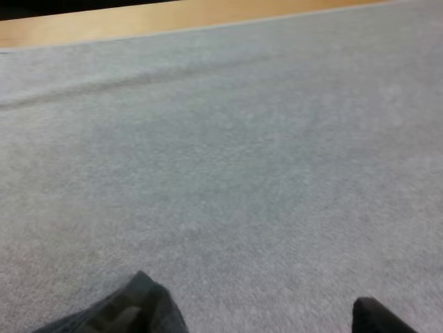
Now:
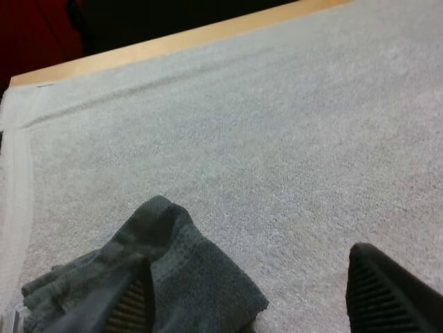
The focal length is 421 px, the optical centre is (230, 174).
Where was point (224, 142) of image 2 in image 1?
[207, 183]
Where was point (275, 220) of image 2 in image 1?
[254, 295]
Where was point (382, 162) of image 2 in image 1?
[364, 242]
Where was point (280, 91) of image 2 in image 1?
[271, 122]
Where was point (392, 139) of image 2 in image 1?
[377, 214]
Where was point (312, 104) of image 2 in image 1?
[303, 148]
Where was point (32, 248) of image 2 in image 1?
out of view
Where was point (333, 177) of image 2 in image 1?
[315, 251]
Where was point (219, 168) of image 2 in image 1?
[200, 218]
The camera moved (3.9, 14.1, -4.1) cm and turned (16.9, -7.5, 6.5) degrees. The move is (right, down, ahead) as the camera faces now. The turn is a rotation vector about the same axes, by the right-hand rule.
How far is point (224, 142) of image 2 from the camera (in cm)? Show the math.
Match in image 1: (207, 183)
Lens distortion: small
With the camera's turn undone = (207, 183) rotated by (-16.9, 7.5, -6.5) degrees = (271, 311)
Disparity in y = 311 - 142 = 169 px
Pixels from centre = 311 - 174 = 137 px
Depth = (focal length * move down - pixels from centre * move ahead) / disparity = (421 * 14.1 - 137 * (-4.1)) / 169 = (5936.1 - (-561.7)) / 169 = 6497.8 / 169 = 38.4 cm
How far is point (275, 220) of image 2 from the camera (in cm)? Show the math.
Match in image 1: (254, 295)
Lens distortion: small
With the camera's turn undone = (254, 295) rotated by (-16.9, 7.5, -6.5) degrees = (342, 443)
Disparity in y = 443 - 220 = 223 px
Pixels from centre = 443 - 174 = 269 px
Depth = (focal length * move down - pixels from centre * move ahead) / disparity = (421 * 14.1 - 269 * (-4.1)) / 223 = (5936.1 - (-1102.9)) / 223 = 7039 / 223 = 31.6 cm
